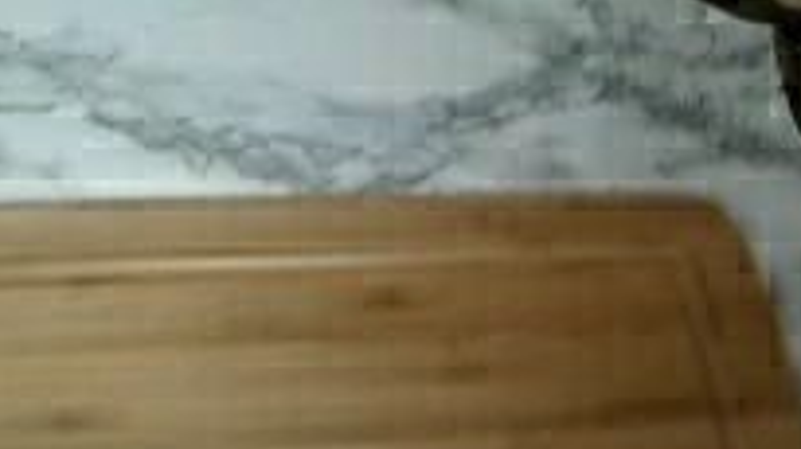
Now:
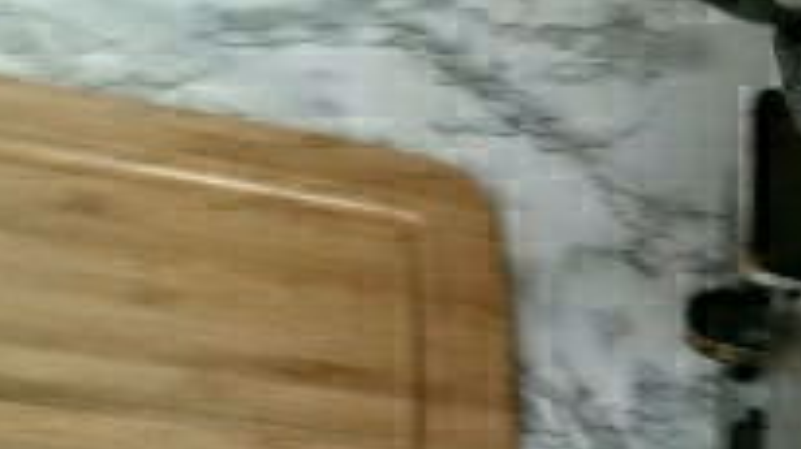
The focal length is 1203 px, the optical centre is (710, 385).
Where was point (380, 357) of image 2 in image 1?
[675, 388]
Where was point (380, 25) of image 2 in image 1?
[588, 83]
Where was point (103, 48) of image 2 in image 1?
[350, 157]
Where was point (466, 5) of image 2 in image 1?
[659, 49]
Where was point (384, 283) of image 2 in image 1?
[663, 318]
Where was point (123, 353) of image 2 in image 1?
[446, 431]
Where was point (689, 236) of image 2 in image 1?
out of view
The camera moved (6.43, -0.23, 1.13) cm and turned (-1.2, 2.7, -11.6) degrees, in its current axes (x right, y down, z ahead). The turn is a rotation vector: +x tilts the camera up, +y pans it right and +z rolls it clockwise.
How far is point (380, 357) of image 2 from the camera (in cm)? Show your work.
Same point in image 1: (675, 388)
Lens distortion: small
Corrected for the turn = (675, 388) rotated by (1.2, -2.7, 11.6) degrees = (621, 350)
Parallax in x = 621 - 380 = 241 px
Pixels from centre = 621 - 710 = -89 px
Depth = (focal length · move right - pixels from centre · move ahead) / parallax = (1203 · 6.43 - (-89) · 1.13) / 241 = (7735.29 - (-100.57)) / 241 = 7835.86 / 241 = 32.5 cm
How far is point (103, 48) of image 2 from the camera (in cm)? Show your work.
Same point in image 1: (350, 157)
Lens distortion: small
Corrected for the turn = (350, 157) rotated by (1.2, -2.7, 11.6) degrees = (343, 52)
Parallax in x = 343 - 103 = 240 px
Pixels from centre = 343 - 710 = -367 px
Depth = (focal length · move right - pixels from centre · move ahead) / parallax = (1203 · 6.43 - (-367) · 1.13) / 240 = (7735.29 - (-414.71)) / 240 = 8150 / 240 = 34.0 cm
